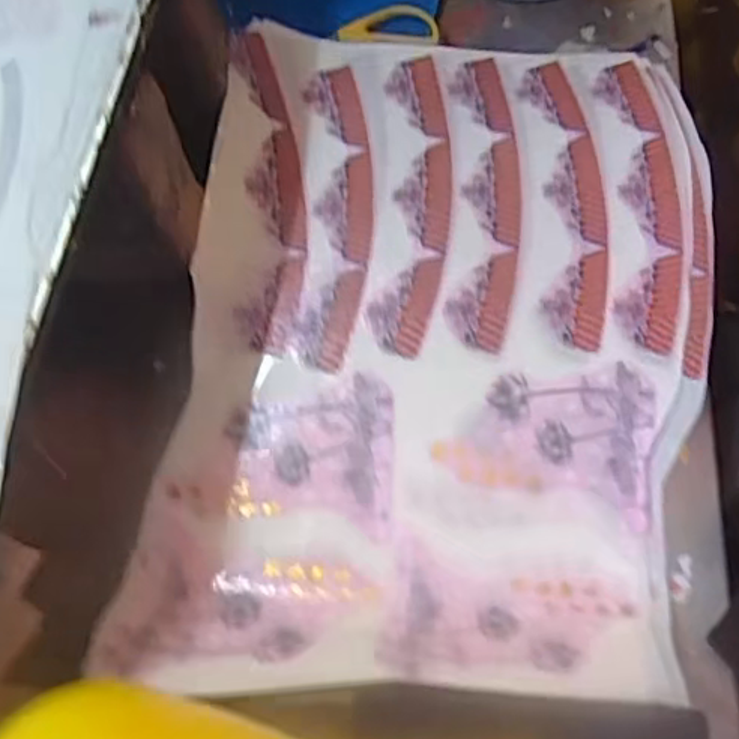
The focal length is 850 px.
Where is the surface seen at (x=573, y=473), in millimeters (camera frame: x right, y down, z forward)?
(100, 51, 413)

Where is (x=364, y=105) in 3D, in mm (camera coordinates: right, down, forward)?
(-3, -167, 537)

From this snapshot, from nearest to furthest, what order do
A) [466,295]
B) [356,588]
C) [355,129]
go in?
[356,588], [466,295], [355,129]

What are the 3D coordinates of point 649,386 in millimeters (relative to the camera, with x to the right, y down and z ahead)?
(144, 9, 426)

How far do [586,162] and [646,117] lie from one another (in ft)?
0.172

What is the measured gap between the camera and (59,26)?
408 mm

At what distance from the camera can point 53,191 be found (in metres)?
0.366

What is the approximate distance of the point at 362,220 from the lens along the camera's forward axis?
19.63 inches

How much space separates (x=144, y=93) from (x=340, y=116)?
0.148 m

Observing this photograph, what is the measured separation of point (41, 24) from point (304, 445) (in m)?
0.233

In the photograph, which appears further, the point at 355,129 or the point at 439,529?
the point at 355,129

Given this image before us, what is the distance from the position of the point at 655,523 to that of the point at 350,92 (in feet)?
1.058

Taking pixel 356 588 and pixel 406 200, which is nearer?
pixel 356 588

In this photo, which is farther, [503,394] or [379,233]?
[379,233]

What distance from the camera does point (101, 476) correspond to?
458 millimetres

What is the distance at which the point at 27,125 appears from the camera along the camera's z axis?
382mm

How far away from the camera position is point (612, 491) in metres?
0.408

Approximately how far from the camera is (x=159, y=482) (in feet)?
1.453

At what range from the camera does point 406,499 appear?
42.4 centimetres

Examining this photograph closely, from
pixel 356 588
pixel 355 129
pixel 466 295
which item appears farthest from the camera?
pixel 355 129

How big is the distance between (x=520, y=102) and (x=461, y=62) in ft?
0.156

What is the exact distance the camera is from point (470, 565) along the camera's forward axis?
0.404 m

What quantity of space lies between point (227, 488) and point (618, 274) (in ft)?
0.767
